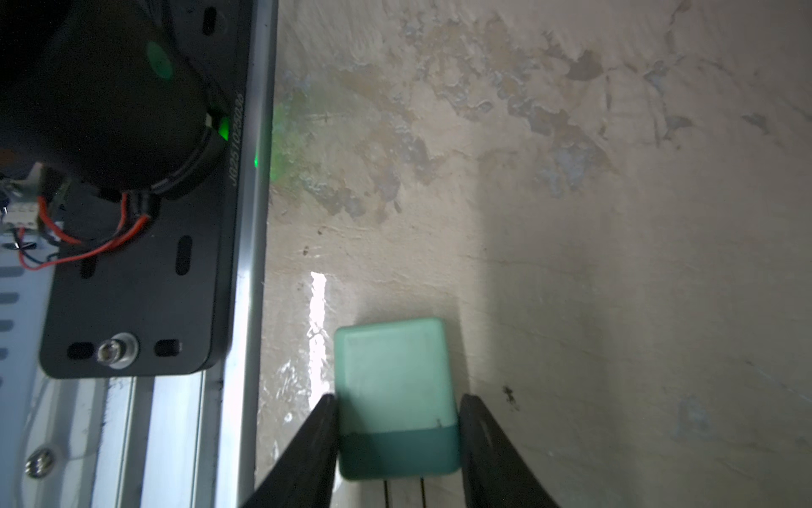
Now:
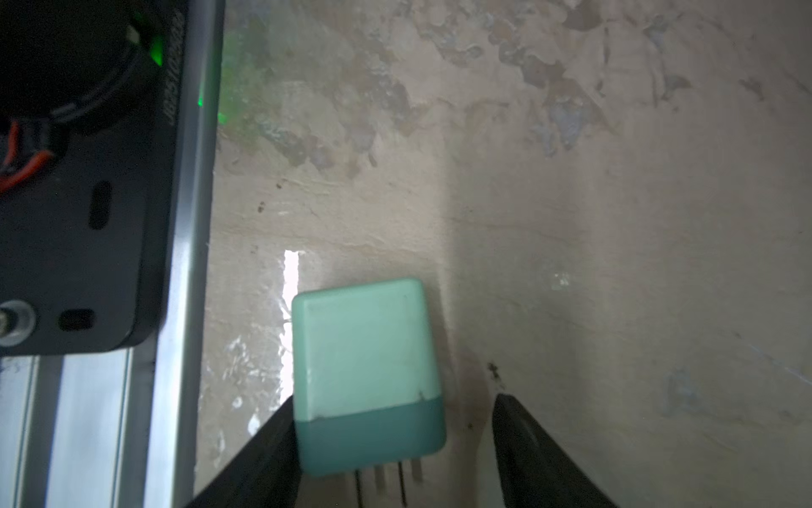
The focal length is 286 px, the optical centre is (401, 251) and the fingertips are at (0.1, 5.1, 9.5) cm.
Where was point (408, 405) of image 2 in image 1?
[427, 430]
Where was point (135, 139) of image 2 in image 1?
[209, 201]
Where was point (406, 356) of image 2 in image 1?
[427, 387]
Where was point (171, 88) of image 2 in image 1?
[234, 156]
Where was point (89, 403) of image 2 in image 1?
[173, 415]
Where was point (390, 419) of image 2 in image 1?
[412, 440]
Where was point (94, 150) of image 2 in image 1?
[178, 211]
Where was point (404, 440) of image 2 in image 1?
[425, 459]
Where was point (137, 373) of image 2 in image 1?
[208, 390]
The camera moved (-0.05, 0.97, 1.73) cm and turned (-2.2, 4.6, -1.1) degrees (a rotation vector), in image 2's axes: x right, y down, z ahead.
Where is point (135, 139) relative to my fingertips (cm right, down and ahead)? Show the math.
Match in image 1: (209, 201)
Lens distortion: small
Without the rotation = (209, 201) rotated by (2.2, -4.6, 1.1) degrees = (173, 182)
Disparity in y = 182 - 139 = 43 px
Pixels from centre = 182 - 251 = -69 px
Depth = (focal length * move down - pixels from centre * move ahead) / disparity = (286 * 0.97 - (-69) * 1.73) / 43 = (277.42 - (-119.37)) / 43 = 396.79 / 43 = 9.2 cm
Right of the camera ≈ -8.6 cm
Down from the camera ≈ -3.4 cm
From the fingertips = (right, down, depth) - fingertips = (-8.6, -3.4, 9.2) - (0.1, 5.1, 9.5) = (-8.7, -8.5, -0.3) cm
If I closed now, would that point be between the fingertips? no
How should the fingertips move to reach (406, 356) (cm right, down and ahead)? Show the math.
Match in image 1: (427, 387)
Lens distortion: small, but non-square pixels can throw off triangulation
Estimated depth ≈ 7.9 cm
Right of the camera ≈ 0.1 cm
Down from the camera ≈ 2.7 cm
From the fingertips = (right, down, depth) - fingertips = (0.1, 2.7, 7.9) - (0.1, 5.1, 9.5) = (0.0, -2.4, -1.6) cm
If I closed now, would that point be between the fingertips? no
